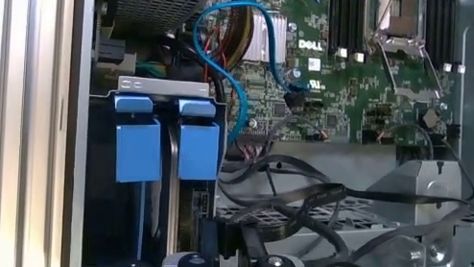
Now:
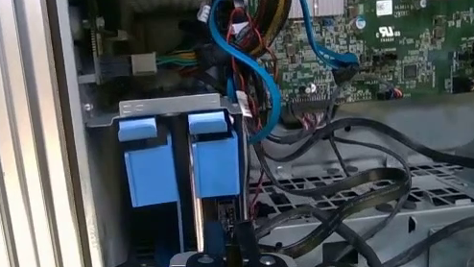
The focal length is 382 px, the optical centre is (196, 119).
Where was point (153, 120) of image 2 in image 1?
[147, 98]
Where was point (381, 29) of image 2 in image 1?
[311, 81]
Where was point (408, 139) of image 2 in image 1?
[328, 179]
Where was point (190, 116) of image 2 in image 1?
[180, 101]
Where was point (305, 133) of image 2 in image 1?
[246, 163]
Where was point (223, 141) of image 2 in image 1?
[207, 128]
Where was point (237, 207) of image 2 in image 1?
[210, 195]
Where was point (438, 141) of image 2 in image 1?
[349, 185]
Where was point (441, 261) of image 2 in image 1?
out of view
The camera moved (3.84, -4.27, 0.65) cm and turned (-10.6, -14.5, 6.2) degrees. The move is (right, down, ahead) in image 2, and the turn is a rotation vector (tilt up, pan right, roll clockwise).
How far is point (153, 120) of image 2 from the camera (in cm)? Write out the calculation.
Match in image 1: (147, 98)
Lens distortion: small
Corrected for the turn = (147, 98) rotated by (10.6, 14.5, -6.2) degrees = (238, 26)
Shift in y = 26 - 120 = -94 px
Pixels from centre = 26 - 119 = -93 px
Depth = (focal length · move down - pixels from centre · move ahead) / shift = (382 · (-4.27) - (-93) · 0.65) / (-94) = (-1631.14 - (-60.45)) / (-94) = -1570.69 / (-94) = 16.7 cm
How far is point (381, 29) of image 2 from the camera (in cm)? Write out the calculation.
Match in image 1: (311, 81)
Lens distortion: small
Corrected for the turn = (311, 81) rotated by (10.6, 14.5, -6.2) degrees = (426, -23)
Shift in y = -23 - 29 = -52 px
Pixels from centre = -23 - 119 = -142 px
Depth = (focal length · move down - pixels from centre · move ahead) / shift = (382 · (-4.27) - (-142) · 0.65) / (-52) = (-1631.14 - (-92.3)) / (-52) = -1538.84 / (-52) = 29.6 cm
